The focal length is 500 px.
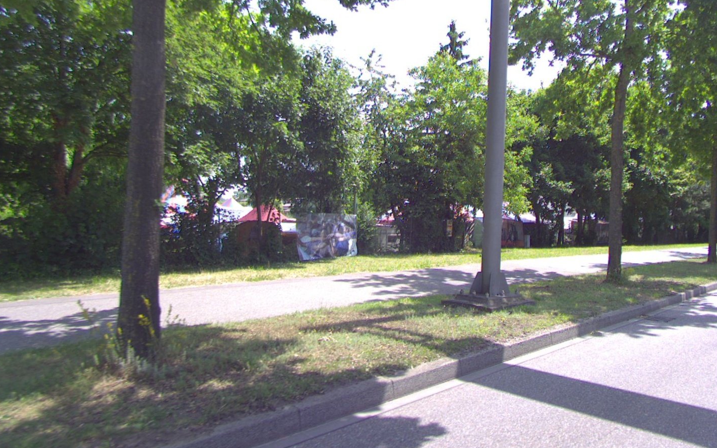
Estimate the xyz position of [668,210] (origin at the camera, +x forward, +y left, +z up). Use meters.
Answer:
(42.39, -26.61, 1.14)

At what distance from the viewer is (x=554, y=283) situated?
1089 centimetres

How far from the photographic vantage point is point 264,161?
61.9 feet

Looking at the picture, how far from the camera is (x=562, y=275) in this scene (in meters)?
12.7

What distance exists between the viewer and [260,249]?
17200 millimetres

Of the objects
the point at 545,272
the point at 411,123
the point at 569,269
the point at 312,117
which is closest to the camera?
the point at 545,272

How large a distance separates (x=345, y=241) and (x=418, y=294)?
11.0 m

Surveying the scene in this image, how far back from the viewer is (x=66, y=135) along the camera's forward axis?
50.8 feet

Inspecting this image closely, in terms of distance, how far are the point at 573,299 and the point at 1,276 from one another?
1177 cm

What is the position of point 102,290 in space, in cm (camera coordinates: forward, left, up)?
(846, 429, -107)

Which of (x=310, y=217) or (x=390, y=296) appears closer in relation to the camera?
(x=390, y=296)

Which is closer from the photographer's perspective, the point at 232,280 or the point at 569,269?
the point at 232,280

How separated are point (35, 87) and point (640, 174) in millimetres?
35789

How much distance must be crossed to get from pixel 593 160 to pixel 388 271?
25.2 meters

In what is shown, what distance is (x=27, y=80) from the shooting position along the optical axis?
8.95m

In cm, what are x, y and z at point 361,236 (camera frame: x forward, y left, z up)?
(2099, -16, -49)

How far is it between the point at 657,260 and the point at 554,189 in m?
12.3

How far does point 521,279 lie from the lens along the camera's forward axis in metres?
11.6

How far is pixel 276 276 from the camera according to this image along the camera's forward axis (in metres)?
10.7

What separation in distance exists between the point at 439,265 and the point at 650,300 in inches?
228

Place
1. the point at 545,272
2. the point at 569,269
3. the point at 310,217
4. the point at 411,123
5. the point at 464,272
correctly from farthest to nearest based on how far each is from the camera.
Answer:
1. the point at 411,123
2. the point at 310,217
3. the point at 569,269
4. the point at 545,272
5. the point at 464,272

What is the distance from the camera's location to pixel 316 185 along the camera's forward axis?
757 inches

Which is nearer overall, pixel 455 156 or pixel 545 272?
pixel 545 272
